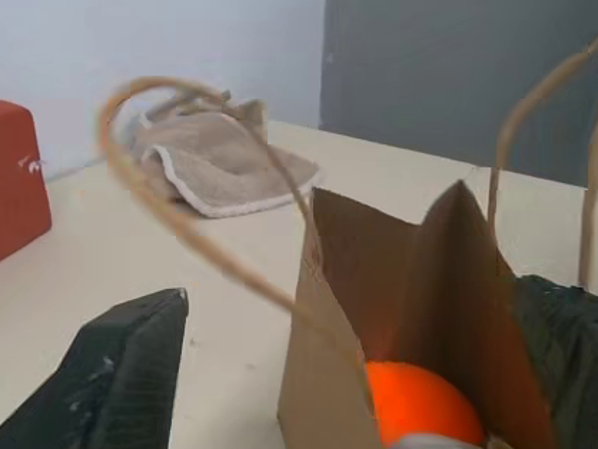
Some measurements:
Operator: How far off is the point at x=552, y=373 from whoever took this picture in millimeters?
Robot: 84
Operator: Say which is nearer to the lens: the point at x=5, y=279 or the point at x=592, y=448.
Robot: point at x=592, y=448
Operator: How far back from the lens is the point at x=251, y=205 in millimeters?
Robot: 574
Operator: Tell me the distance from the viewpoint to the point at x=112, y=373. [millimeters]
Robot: 68
